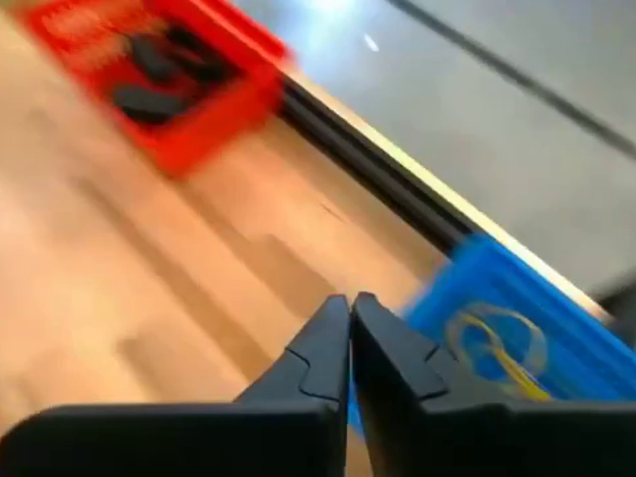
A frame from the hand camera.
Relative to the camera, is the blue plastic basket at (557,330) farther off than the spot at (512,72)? No.
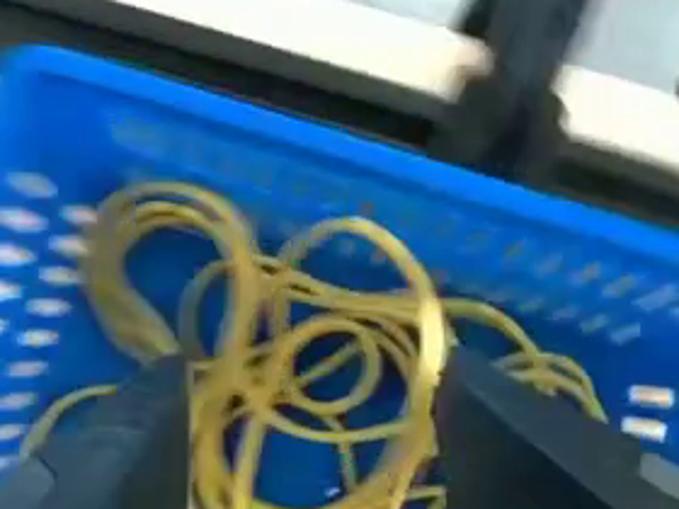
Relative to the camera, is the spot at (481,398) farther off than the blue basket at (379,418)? No.
